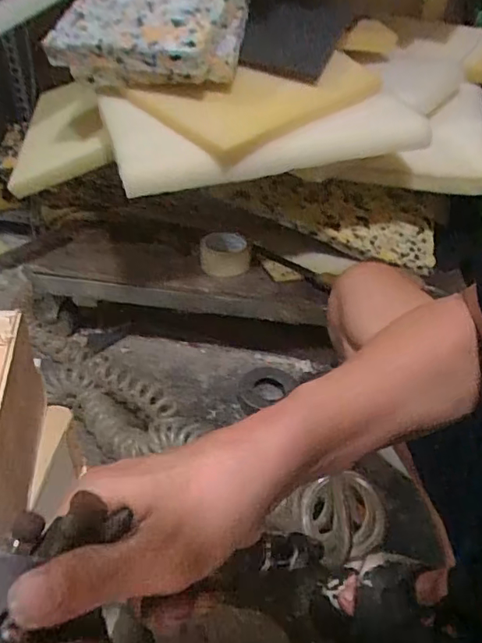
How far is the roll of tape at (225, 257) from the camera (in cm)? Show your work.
Opposite edges: (199, 254), (251, 254)
Actual span ≈ 9.6 cm
Span in the image = 251 − 199 = 52 px
Focal length ≈ 510 px
Distance = focal length × actual span / span in the image = 510 × 9.6 / 52 = 94.2 cm
